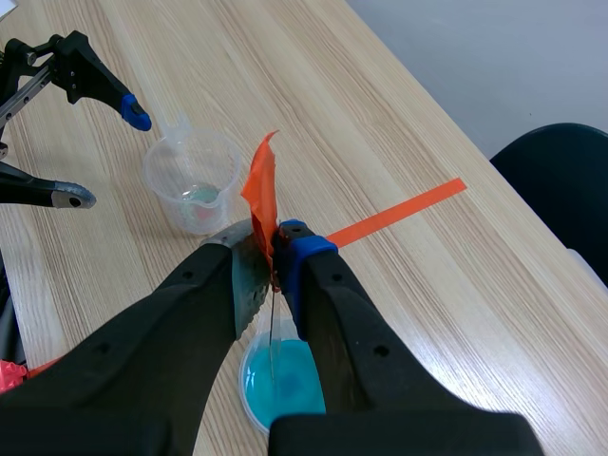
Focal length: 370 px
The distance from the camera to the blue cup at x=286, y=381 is 14.0 inches.
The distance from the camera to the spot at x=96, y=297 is 14.8 inches.
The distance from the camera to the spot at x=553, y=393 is 15.5 inches.
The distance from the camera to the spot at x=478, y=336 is 16.2 inches.
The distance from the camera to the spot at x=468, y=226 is 18.9 inches.
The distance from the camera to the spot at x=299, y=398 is 13.8 inches.
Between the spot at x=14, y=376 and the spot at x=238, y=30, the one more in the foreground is the spot at x=14, y=376.
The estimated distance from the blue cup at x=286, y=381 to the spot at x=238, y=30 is 20.9 inches.
